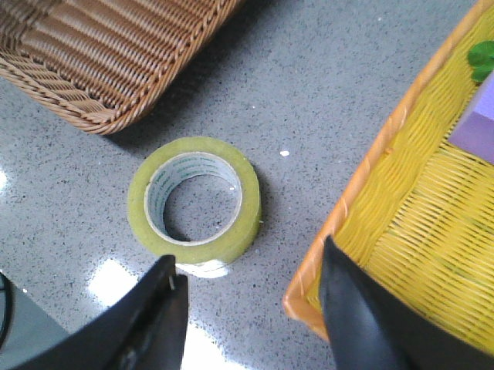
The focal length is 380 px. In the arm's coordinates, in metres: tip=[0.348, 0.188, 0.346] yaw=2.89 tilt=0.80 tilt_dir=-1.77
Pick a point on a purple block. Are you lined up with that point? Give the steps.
Purple block: at (472, 135)
Where the gripper would land if lowered straight down: (268, 327)
Error right in the image ≈ 0.179 m
Error up in the image ≈ 0.146 m
Image right, in the arm's axes = (cos(yaw), sin(yaw)) = (cos(2.89), sin(2.89)) = (-0.969, 0.249)
Image up, in the arm's axes = (-sin(yaw), cos(yaw)) = (-0.249, -0.969)
Move = error right * image right + error up * image up = 0.179 * (-0.969, 0.249) + 0.146 * (-0.249, -0.969) = (-0.210, -0.097) m
Goal = tip + move = (0.348, 0.188) + (-0.210, -0.097) = (0.138, 0.091) m
Length of the move = sqrt((-0.210)^2 + (-0.097)^2) = 0.231 m
Lined up (within 0.02 m)? 0.231 >= 0.02, so no
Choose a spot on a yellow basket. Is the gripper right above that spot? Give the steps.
Yellow basket: at (412, 217)
Where the gripper would land if lowered straight down: (268, 327)
Error right in the image ≈ 0.128 m
Error up in the image ≈ 0.085 m
Image right, in the arm's axes = (cos(yaw), sin(yaw)) = (cos(2.89), sin(2.89)) = (-0.969, 0.249)
Image up, in the arm's axes = (-sin(yaw), cos(yaw)) = (-0.249, -0.969)
Move = error right * image right + error up * image up = 0.128 * (-0.969, 0.249) + 0.085 * (-0.249, -0.969) = (-0.145, -0.050) m
Goal = tip + move = (0.348, 0.188) + (-0.145, -0.050) = (0.203, 0.138) m
Length of the move = sqrt((-0.145)^2 + (-0.050)^2) = 0.153 m
Lined up (within 0.02 m)? 0.153 >= 0.02, so no
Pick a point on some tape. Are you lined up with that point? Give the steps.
Tape: at (186, 158)
Where the gripper would land if lowered straight down: (268, 327)
Error right in the image ≈ -0.066 m
Error up in the image ≈ 0.136 m
Image right, in the arm's axes = (cos(yaw), sin(yaw)) = (cos(2.89), sin(2.89)) = (-0.969, 0.249)
Image up, in the arm's axes = (-sin(yaw), cos(yaw)) = (-0.249, -0.969)
Move = error right * image right + error up * image up = -0.066 * (-0.969, 0.249) + 0.136 * (-0.249, -0.969) = (0.030, -0.148) m
Goal = tip + move = (0.348, 0.188) + (0.030, -0.148) = (0.378, 0.040) m
Length of the move = sqrt(0.030^2 + (-0.148)^2) = 0.151 m
Lined up (within 0.02 m)? 0.151 >= 0.02, so no
